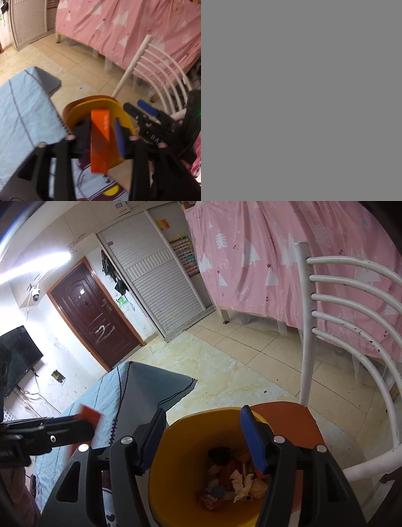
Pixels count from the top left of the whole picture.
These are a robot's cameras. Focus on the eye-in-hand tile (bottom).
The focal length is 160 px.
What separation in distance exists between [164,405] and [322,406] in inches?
34.58

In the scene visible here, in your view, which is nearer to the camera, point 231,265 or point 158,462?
point 158,462

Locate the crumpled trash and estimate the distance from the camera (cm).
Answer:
[239,482], 29.4 cm

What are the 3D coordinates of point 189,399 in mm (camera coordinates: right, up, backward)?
(-100, -223, -1246)

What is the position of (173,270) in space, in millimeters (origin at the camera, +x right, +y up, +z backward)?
(-385, 1403, -1772)

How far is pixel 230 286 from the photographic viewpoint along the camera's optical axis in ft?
4.207

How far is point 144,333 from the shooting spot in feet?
8.441

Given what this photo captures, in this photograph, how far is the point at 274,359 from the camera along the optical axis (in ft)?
3.705

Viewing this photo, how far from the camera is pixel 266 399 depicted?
93.2 cm

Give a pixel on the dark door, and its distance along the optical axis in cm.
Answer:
[96,314], 201.3 cm

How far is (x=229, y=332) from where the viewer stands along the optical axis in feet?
5.514

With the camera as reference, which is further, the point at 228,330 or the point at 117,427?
the point at 228,330

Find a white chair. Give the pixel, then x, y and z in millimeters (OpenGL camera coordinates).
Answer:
[305,327], at (218, 96, -261)

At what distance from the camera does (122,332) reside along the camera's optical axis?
238.9 centimetres

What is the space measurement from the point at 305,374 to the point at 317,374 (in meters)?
0.740

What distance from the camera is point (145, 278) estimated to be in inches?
65.00

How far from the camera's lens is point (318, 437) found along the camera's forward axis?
301 mm

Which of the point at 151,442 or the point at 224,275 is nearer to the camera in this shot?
the point at 151,442

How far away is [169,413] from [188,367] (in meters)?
0.534

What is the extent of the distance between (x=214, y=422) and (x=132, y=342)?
2670mm
